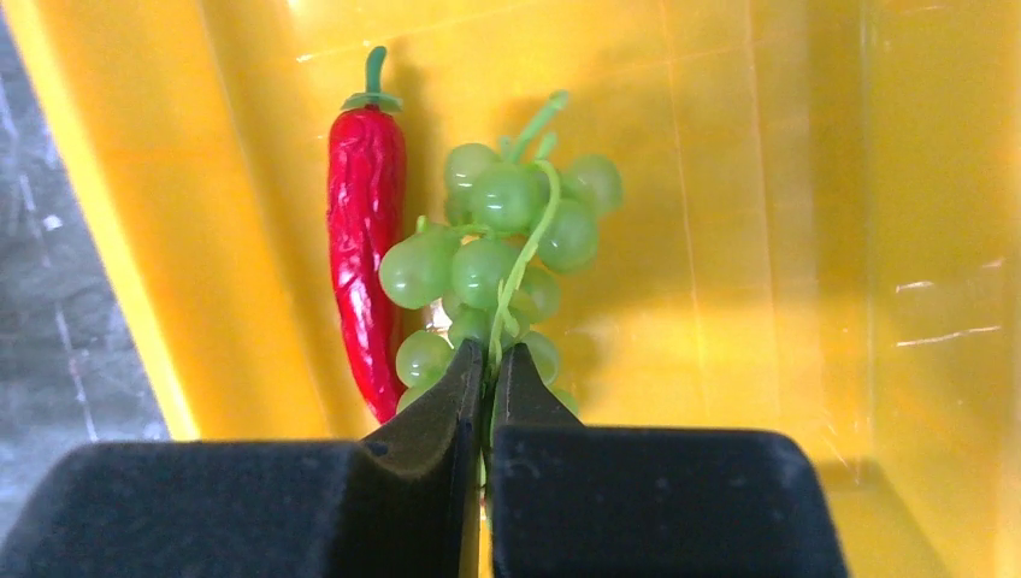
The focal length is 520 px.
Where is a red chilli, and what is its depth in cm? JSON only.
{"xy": [366, 139], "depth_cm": 16.7}
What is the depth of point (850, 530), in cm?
18.5
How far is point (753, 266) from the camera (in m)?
0.18
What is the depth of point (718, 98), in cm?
17.1
